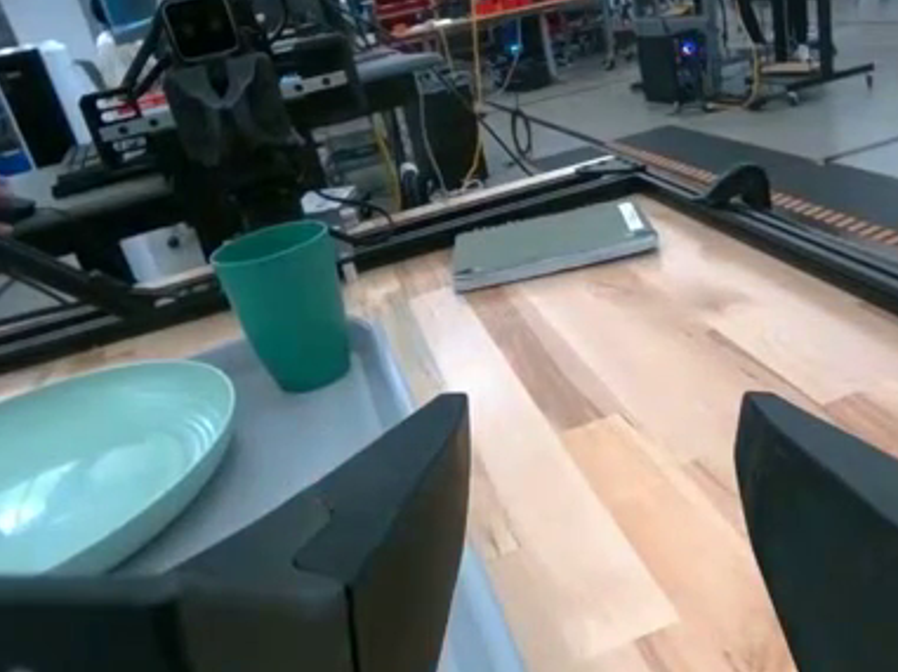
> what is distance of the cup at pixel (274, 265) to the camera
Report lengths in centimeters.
48.9 cm.
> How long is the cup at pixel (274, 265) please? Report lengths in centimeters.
About 12.4 cm.
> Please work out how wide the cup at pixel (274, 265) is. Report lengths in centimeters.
Around 6.6 cm, I'd say.
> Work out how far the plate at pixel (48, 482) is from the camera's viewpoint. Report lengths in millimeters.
The camera is 487 mm from the plate at pixel (48, 482).
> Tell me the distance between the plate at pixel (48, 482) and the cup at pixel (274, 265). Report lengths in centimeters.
Roughly 20.2 cm.
